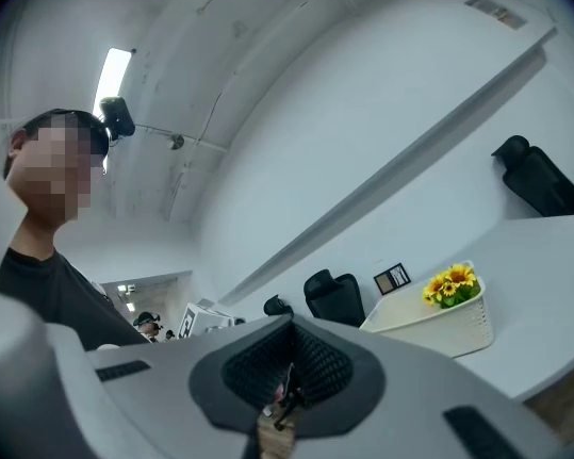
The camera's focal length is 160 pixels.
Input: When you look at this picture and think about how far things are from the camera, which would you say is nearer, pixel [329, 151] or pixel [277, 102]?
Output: Pixel [329, 151].
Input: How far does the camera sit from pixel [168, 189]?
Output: 215.3 cm.
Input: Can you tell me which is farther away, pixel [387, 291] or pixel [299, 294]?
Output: Pixel [299, 294].
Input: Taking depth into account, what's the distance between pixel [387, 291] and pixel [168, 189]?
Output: 294.7 cm.
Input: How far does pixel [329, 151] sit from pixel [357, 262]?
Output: 83.3 cm.
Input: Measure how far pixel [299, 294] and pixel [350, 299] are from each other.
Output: 55.6 cm.
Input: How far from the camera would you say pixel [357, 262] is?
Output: 109.6 cm.
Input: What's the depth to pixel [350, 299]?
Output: 96.5 cm.
